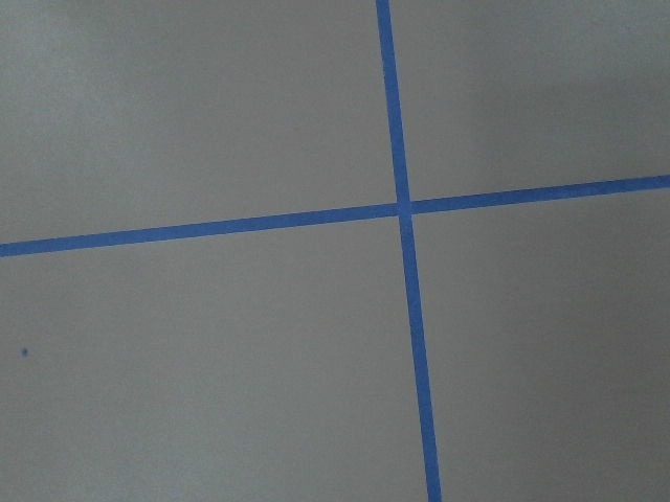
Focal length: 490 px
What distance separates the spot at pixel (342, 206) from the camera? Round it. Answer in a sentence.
The distance from the camera to the spot at pixel (342, 206) comes out to 0.37 m.

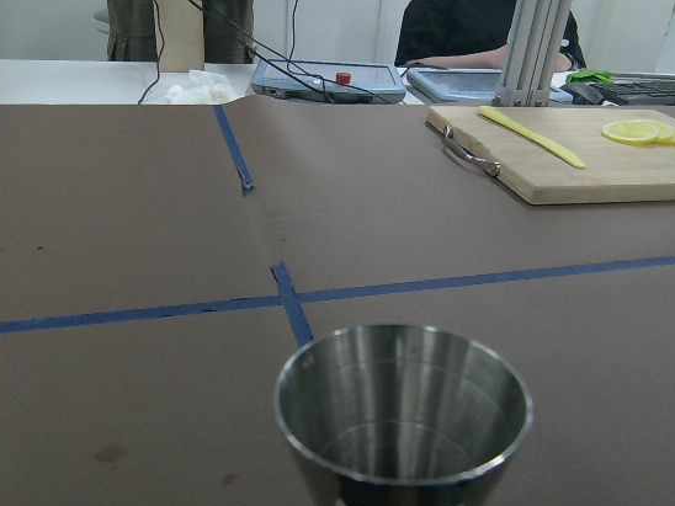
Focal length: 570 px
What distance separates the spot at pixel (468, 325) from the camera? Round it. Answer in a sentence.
The distance from the camera to the spot at pixel (468, 325) comes out to 0.33 m.

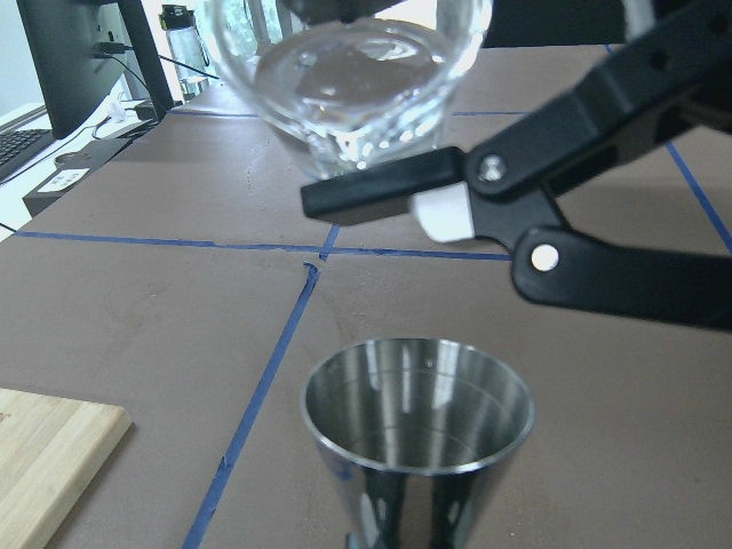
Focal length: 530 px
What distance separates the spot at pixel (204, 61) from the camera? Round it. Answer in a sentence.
The distance from the camera to the spot at pixel (204, 61) comes out to 1.21 m.

